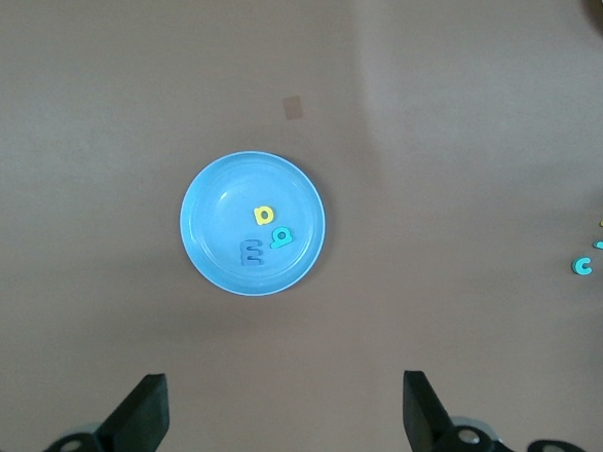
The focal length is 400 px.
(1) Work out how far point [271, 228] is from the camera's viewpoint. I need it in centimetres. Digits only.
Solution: 56.2
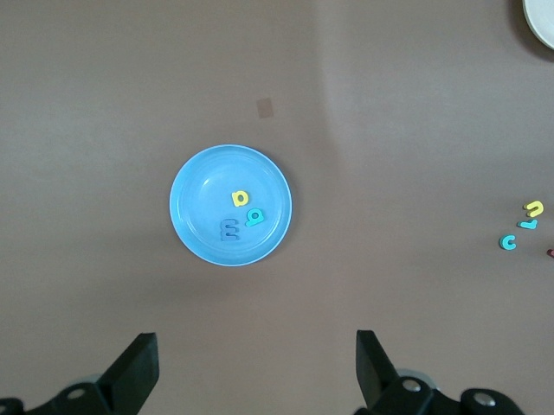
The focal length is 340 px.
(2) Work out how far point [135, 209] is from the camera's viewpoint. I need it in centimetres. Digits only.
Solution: 57.0
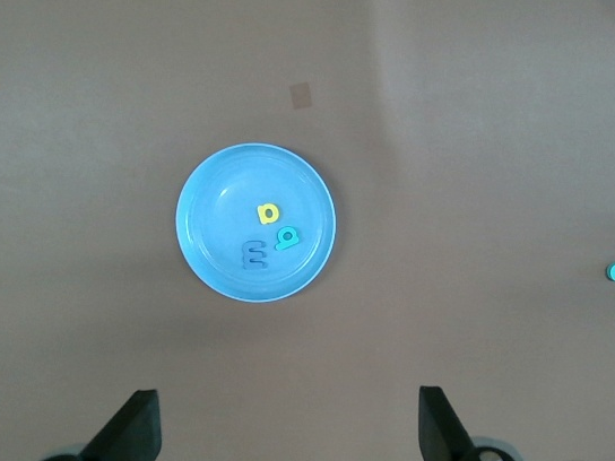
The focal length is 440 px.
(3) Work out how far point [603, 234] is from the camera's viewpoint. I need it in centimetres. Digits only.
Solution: 54.7
